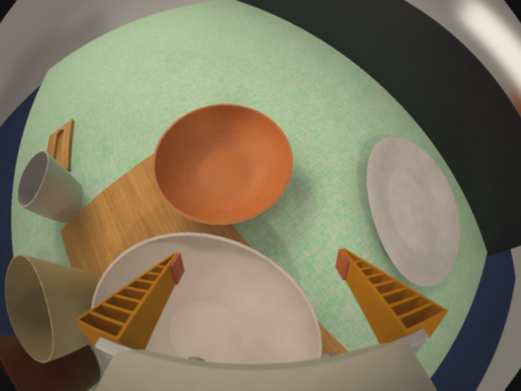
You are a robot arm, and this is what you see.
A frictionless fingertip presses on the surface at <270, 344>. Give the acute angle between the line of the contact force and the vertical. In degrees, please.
33
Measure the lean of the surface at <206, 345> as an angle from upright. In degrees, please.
90
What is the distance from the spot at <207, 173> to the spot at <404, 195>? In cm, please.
29.2
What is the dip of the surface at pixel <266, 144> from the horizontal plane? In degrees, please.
50
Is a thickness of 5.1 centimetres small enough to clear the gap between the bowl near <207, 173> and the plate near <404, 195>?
Yes.
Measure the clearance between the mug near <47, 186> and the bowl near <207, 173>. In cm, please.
13.1
